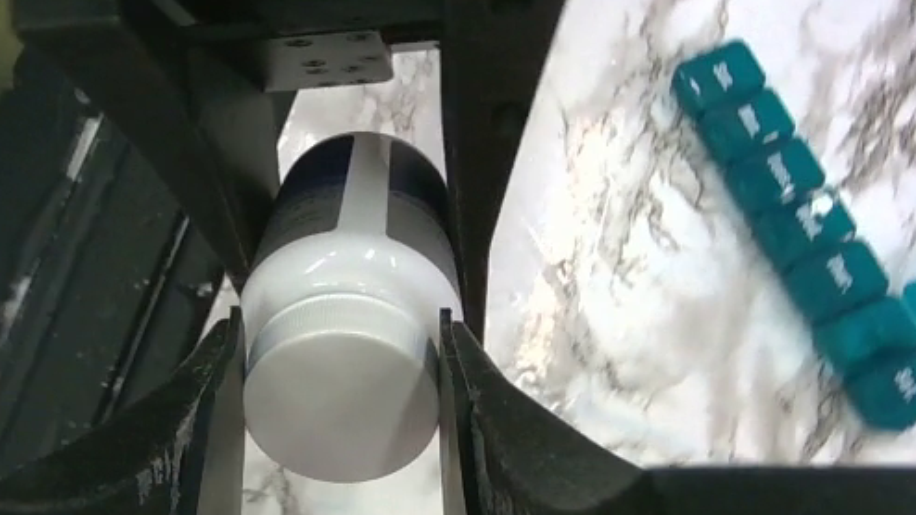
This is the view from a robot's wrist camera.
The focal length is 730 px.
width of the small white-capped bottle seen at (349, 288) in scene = 1.8 inches
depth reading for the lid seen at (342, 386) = 5.4 inches
